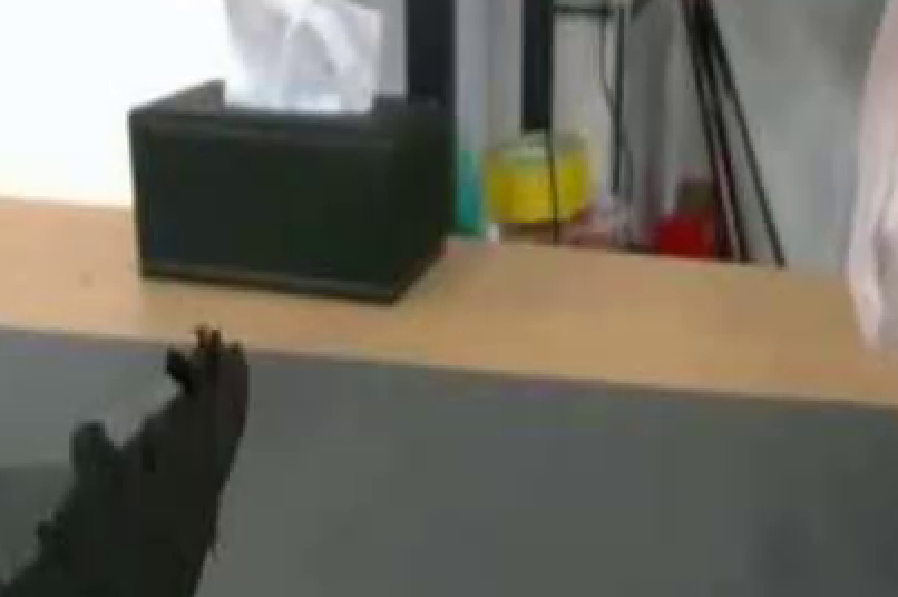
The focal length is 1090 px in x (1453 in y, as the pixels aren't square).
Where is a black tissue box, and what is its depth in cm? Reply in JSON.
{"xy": [250, 197], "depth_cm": 77.1}
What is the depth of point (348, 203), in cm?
76.1
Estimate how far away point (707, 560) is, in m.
0.52
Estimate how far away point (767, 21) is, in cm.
301.1
